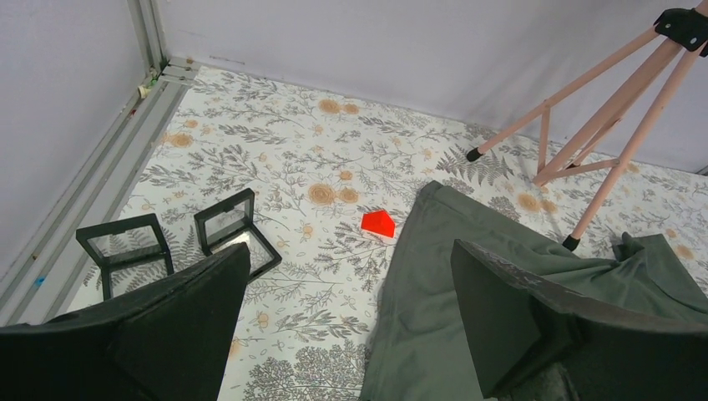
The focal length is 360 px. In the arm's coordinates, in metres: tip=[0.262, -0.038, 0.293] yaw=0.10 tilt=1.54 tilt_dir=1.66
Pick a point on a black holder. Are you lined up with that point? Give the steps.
Black holder: at (139, 256)
Where the gripper would land if lowered vertically: (293, 388)
Error right in the image ≈ -0.189 m
Error up in the image ≈ 0.124 m
Image right, in the arm's axes = (cos(yaw), sin(yaw)) = (cos(0.10), sin(0.10)) = (0.995, 0.100)
Image up, in the arm's axes = (-sin(yaw), cos(yaw)) = (-0.100, 0.995)
Move = error right × image right + error up × image up = -0.189 × (0.995, 0.100) + 0.124 × (-0.100, 0.995) = (-0.200, 0.104) m
Target = tip + move = (0.262, -0.038) + (-0.200, 0.104) = (0.062, 0.066) m
Distance to move = √((-0.200)² + 0.104²) = 0.225 m
Lined up (within 0.02 m)? 0.225 ≥ 0.02, so no
